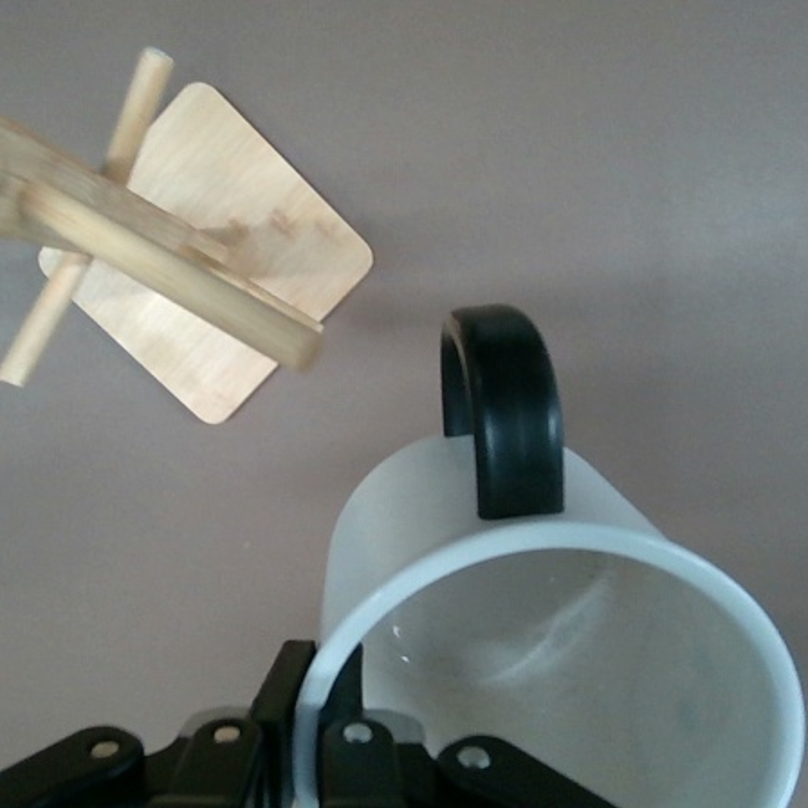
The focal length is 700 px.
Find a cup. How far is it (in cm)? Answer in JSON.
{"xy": [527, 617], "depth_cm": 21.0}
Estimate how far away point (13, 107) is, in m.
0.44
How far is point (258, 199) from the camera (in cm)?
45.0
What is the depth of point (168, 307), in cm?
46.1
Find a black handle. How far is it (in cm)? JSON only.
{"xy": [500, 388], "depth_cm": 12.5}
